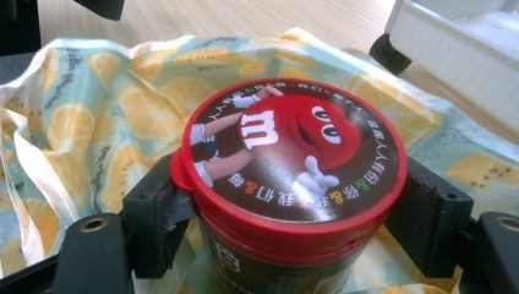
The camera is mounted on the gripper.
> For my lab report, what is the width of the red lid?
Approximately 6.0 centimeters.
> Find the depth of the red lid.
Around 6.9 centimeters.
> Can you measure the yellow-and-teal patterned cloth at <102, 101> to the red lid at <289, 163>?
My estimate is 11.2 centimeters.
> How far does the camera sit from the yellow-and-teal patterned cloth?
The yellow-and-teal patterned cloth sits about 13.4 centimeters away.
